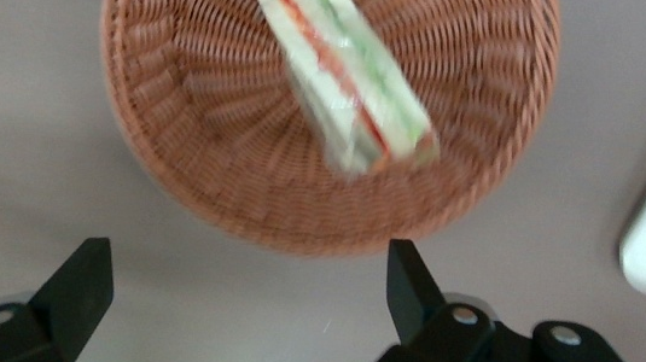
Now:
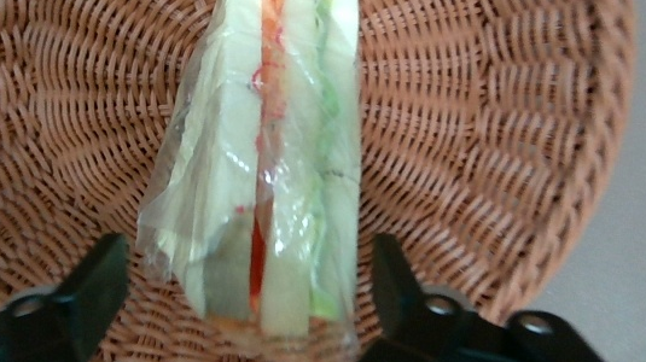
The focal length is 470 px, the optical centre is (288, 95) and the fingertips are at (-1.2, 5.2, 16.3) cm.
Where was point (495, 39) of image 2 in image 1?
out of view
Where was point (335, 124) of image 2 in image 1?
[369, 53]
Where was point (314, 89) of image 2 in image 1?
[348, 46]
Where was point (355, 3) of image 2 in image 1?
out of view
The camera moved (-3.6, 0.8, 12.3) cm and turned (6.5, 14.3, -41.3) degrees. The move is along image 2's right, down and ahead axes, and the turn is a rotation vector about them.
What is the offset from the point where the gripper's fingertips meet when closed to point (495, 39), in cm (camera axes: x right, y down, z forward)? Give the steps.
Match in image 1: out of view, so can't triangulate
Estimated depth: about 21.2 cm
Right of the camera = (x - centre x) * depth / focal length = (495 - 288) * 21.2 / 470 = 9.3 cm
Down from the camera = (y - centre y) * depth / focal length = (39 - 95) * 21.2 / 470 = -2.5 cm
Offset = (right, down, depth) - fingertips = (9.3, -2.5, 21.2) - (-1.2, 5.2, 16.3) = (10.5, -7.7, 4.9) cm
Would the fingertips close on that exact spot? no
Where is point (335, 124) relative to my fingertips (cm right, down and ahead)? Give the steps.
Match in image 1: (369, 53)
Lens distortion: small
Corrected for the turn = (369, 53) rotated by (-6.5, -14.3, 41.3) degrees = (250, 125)
Parallax in x = 250 - 335 = -85 px
Pixels from centre = 250 - 288 = -38 px
Depth = (focal length * move right - pixels from centre * move ahead) / parallax = (470 * (-3.6) - (-38) * 12.3) / (-85) = (-1692 - (-467.4)) / (-85) = -1224.6 / (-85) = 14.4 cm
Right of the camera = (x - centre x) * depth / focal length = (335 - 288) * 14.4 / 470 = 1.4 cm
Down from the camera = (y - centre y) * depth / focal length = (124 - 95) * 14.4 / 470 = 0.9 cm
Offset = (right, down, depth) - fingertips = (1.4, 0.9, 14.4) - (-1.2, 5.2, 16.3) = (2.6, -4.3, -1.9) cm
Would the fingertips close on that exact spot? no
